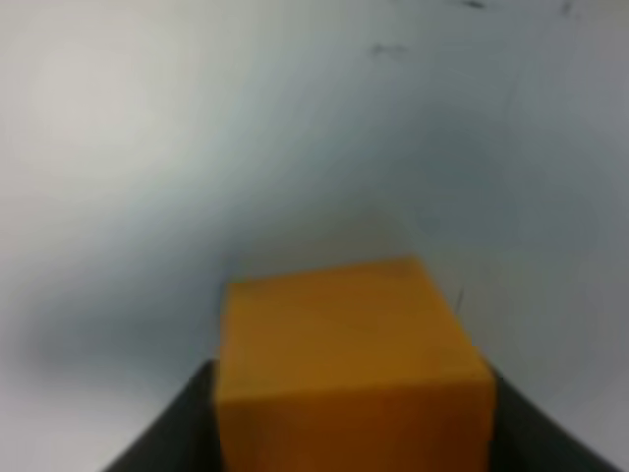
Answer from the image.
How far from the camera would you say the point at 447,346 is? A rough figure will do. 9 cm
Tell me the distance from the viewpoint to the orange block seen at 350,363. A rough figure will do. 9 cm
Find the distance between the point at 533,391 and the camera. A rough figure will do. 13 cm
